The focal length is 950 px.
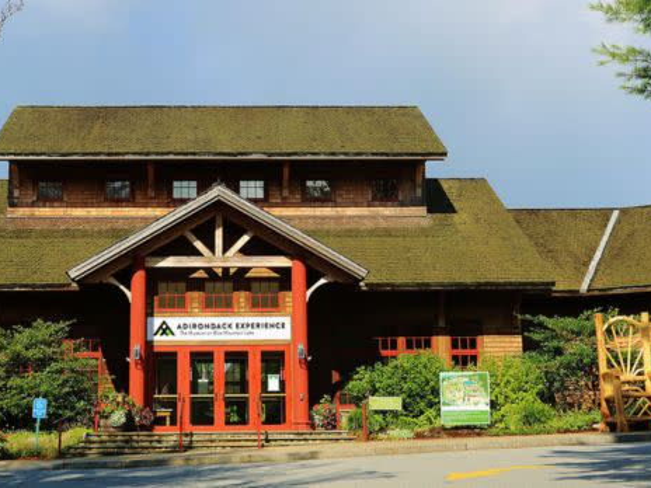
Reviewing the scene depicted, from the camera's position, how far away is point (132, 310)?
25.0m

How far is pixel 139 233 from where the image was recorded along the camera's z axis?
24.6 meters

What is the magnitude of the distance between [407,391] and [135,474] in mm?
9126

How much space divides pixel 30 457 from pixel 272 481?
7789 millimetres

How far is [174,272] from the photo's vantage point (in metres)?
26.0

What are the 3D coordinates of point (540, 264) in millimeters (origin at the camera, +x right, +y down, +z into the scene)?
(6375, 602, 28317)

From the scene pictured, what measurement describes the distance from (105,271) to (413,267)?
877cm

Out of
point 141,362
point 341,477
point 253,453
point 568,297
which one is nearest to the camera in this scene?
point 341,477

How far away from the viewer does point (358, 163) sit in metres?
31.3

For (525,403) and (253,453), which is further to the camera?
(525,403)

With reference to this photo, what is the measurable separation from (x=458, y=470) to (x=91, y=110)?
2296 centimetres

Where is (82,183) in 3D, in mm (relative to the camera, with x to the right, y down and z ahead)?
(-7817, -1960, 30562)

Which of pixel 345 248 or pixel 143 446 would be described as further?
pixel 345 248

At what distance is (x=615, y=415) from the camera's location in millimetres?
23920

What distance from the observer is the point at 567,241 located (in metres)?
33.0

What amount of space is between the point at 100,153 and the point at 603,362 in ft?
53.2

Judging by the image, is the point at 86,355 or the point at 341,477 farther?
the point at 86,355

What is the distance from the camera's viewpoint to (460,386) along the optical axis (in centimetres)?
2458

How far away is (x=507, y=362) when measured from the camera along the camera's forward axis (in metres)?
26.4

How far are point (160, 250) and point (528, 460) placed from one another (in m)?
12.2

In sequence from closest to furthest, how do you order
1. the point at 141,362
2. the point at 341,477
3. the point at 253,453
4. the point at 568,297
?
1. the point at 341,477
2. the point at 253,453
3. the point at 141,362
4. the point at 568,297

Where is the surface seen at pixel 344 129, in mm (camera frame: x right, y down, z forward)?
(661, -3996, 33352)

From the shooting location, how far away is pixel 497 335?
2815 centimetres
